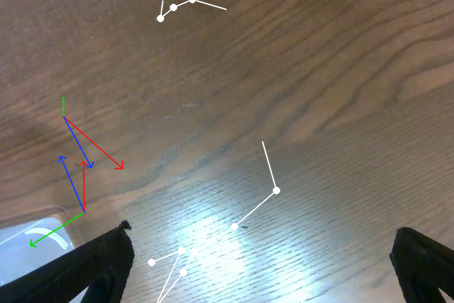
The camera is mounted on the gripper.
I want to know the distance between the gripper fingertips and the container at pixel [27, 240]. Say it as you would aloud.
Twenty-seven centimetres.
